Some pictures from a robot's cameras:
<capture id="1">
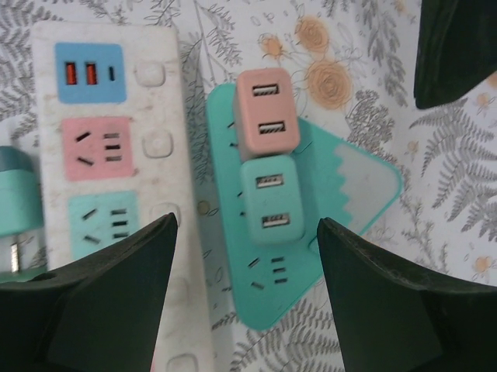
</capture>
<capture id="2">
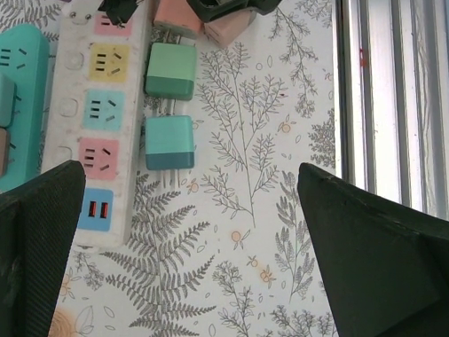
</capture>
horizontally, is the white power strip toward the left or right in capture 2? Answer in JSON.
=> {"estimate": "left"}
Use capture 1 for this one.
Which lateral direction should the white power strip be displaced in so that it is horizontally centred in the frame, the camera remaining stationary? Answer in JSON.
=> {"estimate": "right"}
